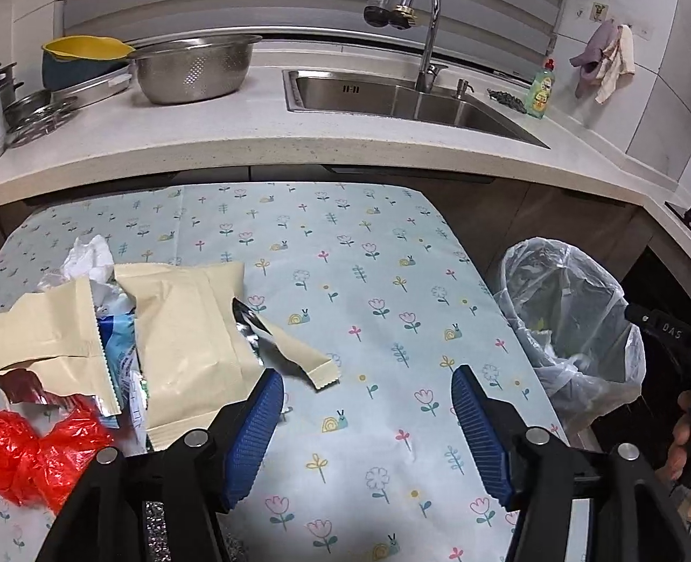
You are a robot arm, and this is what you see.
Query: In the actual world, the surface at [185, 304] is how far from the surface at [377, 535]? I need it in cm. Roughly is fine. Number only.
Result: 19
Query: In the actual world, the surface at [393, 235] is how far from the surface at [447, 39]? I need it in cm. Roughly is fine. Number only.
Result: 89
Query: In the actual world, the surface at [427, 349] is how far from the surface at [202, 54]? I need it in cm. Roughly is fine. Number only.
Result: 56
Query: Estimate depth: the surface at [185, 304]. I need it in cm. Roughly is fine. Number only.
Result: 19
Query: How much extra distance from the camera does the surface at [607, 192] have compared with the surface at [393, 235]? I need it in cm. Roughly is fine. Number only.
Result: 20
